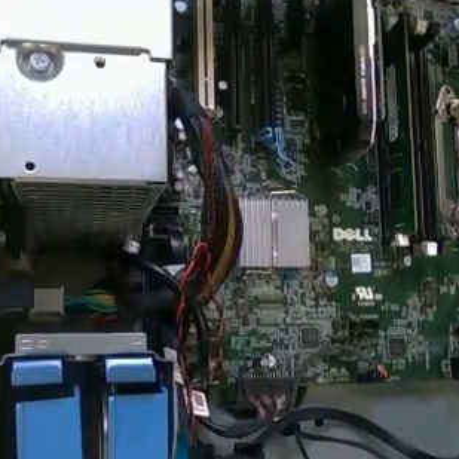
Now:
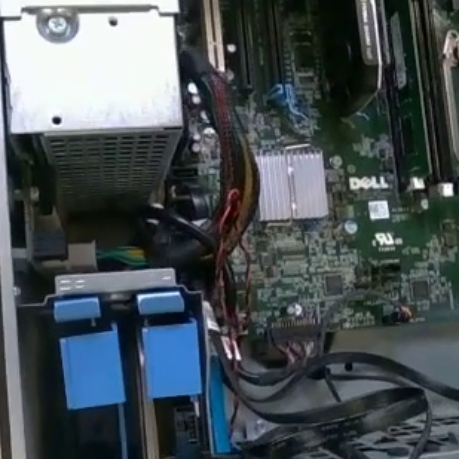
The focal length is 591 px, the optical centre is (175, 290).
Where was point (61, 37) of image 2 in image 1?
[42, 75]
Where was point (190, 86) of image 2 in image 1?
[177, 122]
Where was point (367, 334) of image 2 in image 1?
[340, 390]
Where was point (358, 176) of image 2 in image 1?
[343, 226]
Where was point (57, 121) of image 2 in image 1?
[30, 166]
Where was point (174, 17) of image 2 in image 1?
[166, 62]
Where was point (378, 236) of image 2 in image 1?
[358, 290]
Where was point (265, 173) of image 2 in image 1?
[247, 217]
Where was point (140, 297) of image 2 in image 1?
[108, 363]
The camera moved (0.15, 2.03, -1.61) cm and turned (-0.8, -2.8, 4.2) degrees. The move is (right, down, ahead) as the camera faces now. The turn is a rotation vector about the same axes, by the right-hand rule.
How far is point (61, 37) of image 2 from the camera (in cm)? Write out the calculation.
Same point in image 1: (42, 75)
Lens distortion: small
Corrected for the turn = (42, 75) rotated by (0.8, 2.8, -4.2) degrees = (56, 77)
Parallax in y = 77 - 37 = 40 px
Pixels from centre = 77 - 290 = -213 px
Depth = (focal length * move down - pixels from centre * move ahead) / parallax = (591 * 2.03 - (-213) * (-1.61)) / 40 = (1199.73 - 342.93) / 40 = 856.8 / 40 = 21.4 cm
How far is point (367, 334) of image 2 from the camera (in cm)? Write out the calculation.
Same point in image 1: (340, 390)
Lens distortion: small
Corrected for the turn = (340, 390) rotated by (0.8, 2.8, -4.2) degrees = (378, 369)
Parallax in y = 369 - 334 = 35 px
Pixels from centre = 369 - 290 = 79 px
Depth = (focal length * move down - pixels from centre * move ahead) / parallax = (591 * 2.03 - 79 * (-1.61)) / 35 = (1199.73 - (-127.19)) / 35 = 1326.92 / 35 = 37.9 cm
